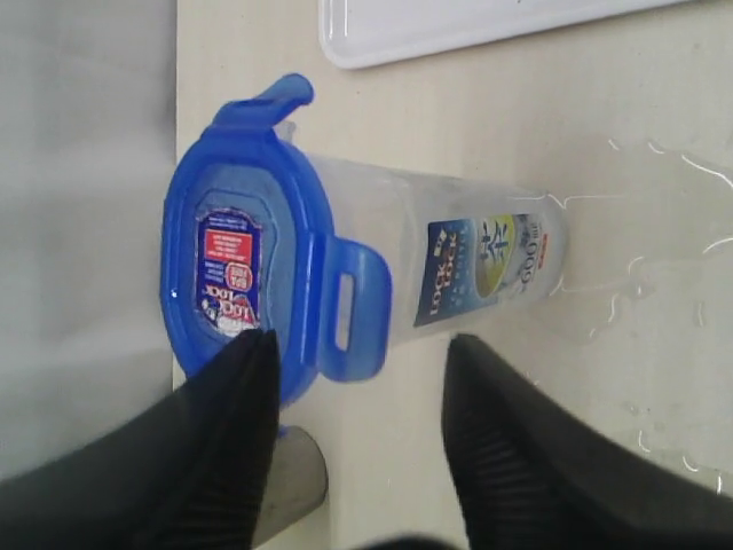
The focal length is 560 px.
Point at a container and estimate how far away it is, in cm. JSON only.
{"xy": [352, 258], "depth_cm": 13.9}
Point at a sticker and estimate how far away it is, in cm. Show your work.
Location: (227, 235)
Opposite edges: (226, 335), (229, 210)
Apparent span = sqrt((229 - 226)^2 + (335 - 210)^2) = 125 px
Physical span ≈ 3.8 cm
Depth = focal length * physical span / apparent span = 560 * 3.8 / 125 = 17.0 cm
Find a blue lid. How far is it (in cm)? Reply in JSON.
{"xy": [253, 257], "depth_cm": 15.8}
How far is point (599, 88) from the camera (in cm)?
25.8
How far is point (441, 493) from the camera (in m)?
0.34
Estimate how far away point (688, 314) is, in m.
0.24
